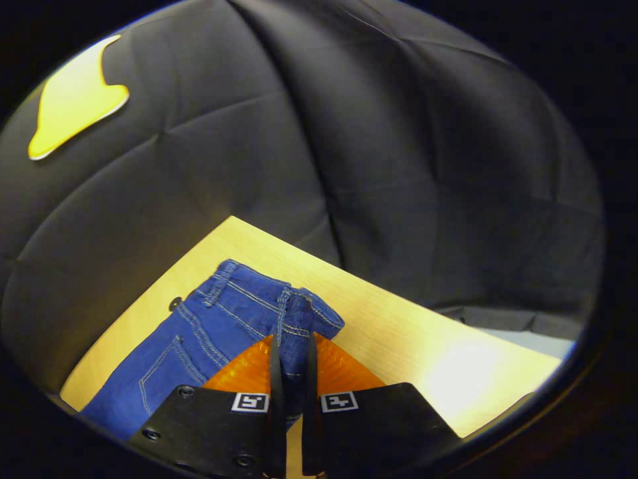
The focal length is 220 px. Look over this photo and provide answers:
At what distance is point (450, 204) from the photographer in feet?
1.303

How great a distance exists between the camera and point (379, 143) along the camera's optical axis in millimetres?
381

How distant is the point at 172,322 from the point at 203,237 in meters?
0.195

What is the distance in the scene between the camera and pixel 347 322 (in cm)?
16.1

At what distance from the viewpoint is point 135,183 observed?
199 millimetres

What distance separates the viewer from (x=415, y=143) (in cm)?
35.0

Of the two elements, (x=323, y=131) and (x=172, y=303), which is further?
(x=323, y=131)

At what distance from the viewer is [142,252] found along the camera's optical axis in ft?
0.809

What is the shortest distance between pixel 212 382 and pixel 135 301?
1.101ft

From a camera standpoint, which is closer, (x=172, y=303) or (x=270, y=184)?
(x=172, y=303)

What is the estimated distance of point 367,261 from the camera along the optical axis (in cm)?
56.4

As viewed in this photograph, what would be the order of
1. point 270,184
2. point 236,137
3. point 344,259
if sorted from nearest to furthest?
point 236,137
point 270,184
point 344,259

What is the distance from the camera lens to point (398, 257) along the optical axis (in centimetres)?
52.0

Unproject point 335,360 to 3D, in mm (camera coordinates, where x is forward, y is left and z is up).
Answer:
(92, -11, -70)

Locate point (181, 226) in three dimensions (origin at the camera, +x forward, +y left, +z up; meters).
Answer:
(0.291, 0.219, 0.025)

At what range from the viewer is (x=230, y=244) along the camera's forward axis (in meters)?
0.298

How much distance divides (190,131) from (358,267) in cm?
53.7

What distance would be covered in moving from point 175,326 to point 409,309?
23.4cm

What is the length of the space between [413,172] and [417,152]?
50mm

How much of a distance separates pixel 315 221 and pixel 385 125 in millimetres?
306

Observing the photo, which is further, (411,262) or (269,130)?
(411,262)

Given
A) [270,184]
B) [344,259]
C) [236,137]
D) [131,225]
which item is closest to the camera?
[131,225]

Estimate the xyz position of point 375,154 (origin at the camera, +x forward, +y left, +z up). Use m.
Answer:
(0.400, -0.123, 0.197)
